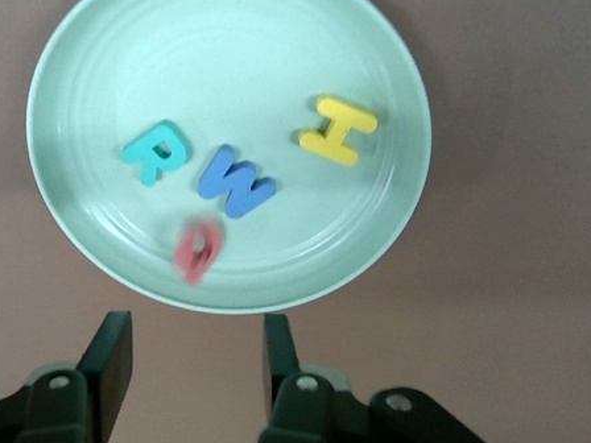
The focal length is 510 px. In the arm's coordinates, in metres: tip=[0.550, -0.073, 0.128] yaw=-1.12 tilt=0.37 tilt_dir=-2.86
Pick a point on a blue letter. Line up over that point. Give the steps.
Blue letter: pixel (235, 182)
Going straight down, the gripper lands at: (222, 176)
Error right in the image ≈ 0.006 m
Error up in the image ≈ -0.003 m
Image right, in the arm's axes = (cos(yaw), sin(yaw)) = (cos(-1.12), sin(-1.12)) = (0.436, -0.900)
Image up, in the arm's axes = (-sin(yaw), cos(yaw)) = (0.900, 0.436)
Move = error right · image right + error up · image up = 0.006 · (0.436, -0.900) + (-0.003) · (0.900, 0.436) = (0.000, -0.007) m
Target = tip + move = (0.550, -0.073) + (0.000, -0.007) = (0.550, -0.080) m
Length of the move = √(0.000² + (-0.007)²) = 0.007 m
Lined up to begin with (within 0.02 m)? 0.007 < 0.02, so yes
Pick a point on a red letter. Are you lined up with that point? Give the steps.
Red letter: pixel (199, 251)
Going straight down, the gripper lands at: (222, 176)
Error right in the image ≈ -0.015 m
Error up in the image ≈ -0.049 m
Image right, in the arm's axes = (cos(yaw), sin(yaw)) = (cos(-1.12), sin(-1.12)) = (0.436, -0.900)
Image up, in the arm's axes = (-sin(yaw), cos(yaw)) = (0.900, 0.436)
Move = error right · image right + error up · image up = -0.015 · (0.436, -0.900) + (-0.049) · (0.900, 0.436) = (-0.051, -0.008) m
Target = tip + move = (0.550, -0.073) + (-0.051, -0.008) = (0.499, -0.081) m
Length of the move = √((-0.051)² + (-0.008)²) = 0.052 m
Lined up (within 0.02 m)? 0.052 ≥ 0.02, so no
